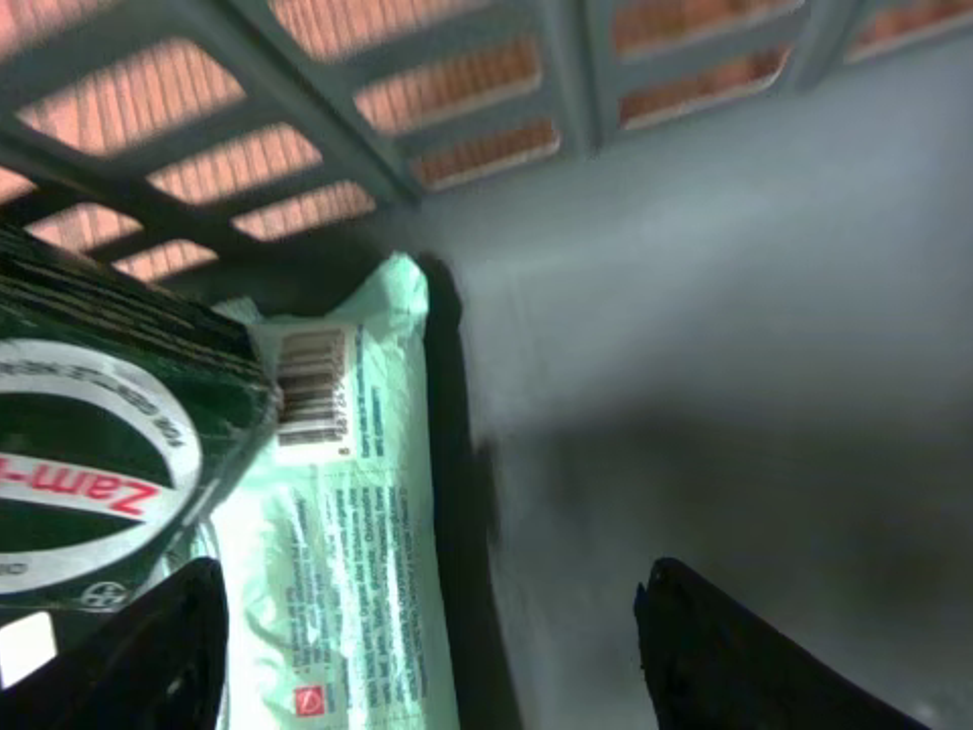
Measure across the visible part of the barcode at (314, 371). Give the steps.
True size ≈ 2.2 cm
Opposite edges: (314, 331), (314, 445)
Size in the image = 445 − 331 = 114 px
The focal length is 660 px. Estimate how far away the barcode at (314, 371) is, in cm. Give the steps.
Distance from the camera = focal length × true size / size in the image = 660 × 2.2 / 114 = 12.7 cm
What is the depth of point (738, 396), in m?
0.123
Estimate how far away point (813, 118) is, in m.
0.115
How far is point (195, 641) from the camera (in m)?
0.088
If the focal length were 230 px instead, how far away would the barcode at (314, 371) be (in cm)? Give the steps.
Distance from the camera = focal length × true size / size in the image = 230 × 2.2 / 114 = 4.4 cm
